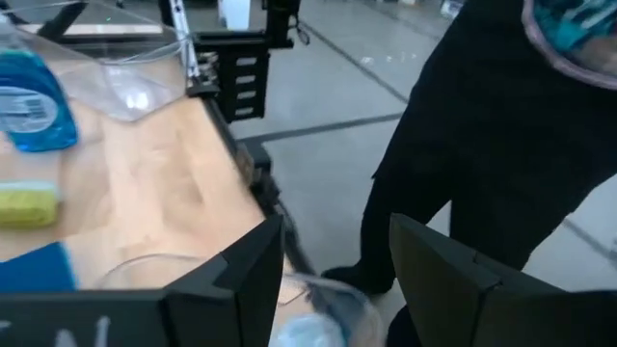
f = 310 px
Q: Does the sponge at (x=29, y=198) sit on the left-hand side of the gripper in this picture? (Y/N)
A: Y
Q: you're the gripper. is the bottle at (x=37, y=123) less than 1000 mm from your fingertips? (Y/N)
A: Y
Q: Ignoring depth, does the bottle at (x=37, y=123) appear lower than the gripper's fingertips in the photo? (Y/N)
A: N.
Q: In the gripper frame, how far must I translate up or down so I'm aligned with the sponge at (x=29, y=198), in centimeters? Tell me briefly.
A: Move 6.8 cm down.
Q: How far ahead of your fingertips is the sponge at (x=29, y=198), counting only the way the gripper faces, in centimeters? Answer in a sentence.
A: The fingertips would draw level with the sponge at (x=29, y=198) after a forward move of 18.1 cm.
